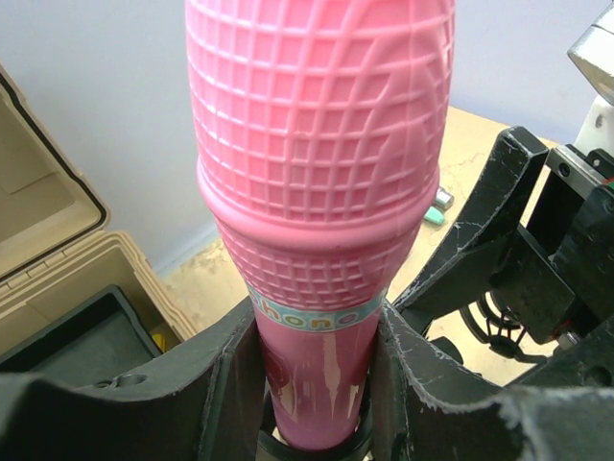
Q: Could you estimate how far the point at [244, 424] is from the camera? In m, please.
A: The point at [244, 424] sits about 0.102 m away.
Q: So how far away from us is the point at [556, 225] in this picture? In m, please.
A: Somewhere near 0.167 m.
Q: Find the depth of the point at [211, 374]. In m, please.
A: Its depth is about 0.080 m.
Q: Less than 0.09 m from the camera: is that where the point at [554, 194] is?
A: Nope.
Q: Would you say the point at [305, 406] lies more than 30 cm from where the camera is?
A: Nope.
